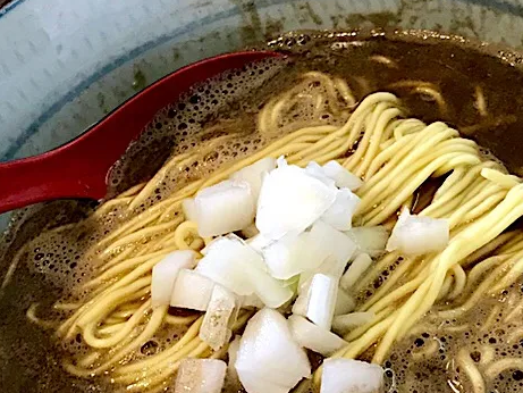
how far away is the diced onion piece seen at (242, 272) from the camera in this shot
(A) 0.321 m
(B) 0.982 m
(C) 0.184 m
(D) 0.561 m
(A) 0.321 m
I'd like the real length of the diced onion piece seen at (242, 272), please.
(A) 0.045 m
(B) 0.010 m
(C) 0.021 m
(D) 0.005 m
(C) 0.021 m
